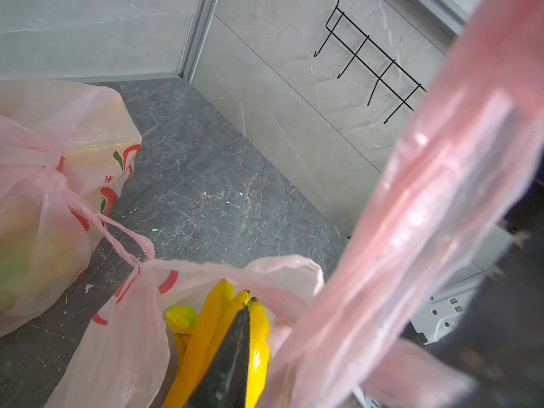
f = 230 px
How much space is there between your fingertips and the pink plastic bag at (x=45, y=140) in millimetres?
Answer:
Approx. 269 mm.
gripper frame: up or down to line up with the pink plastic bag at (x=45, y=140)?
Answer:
Up.
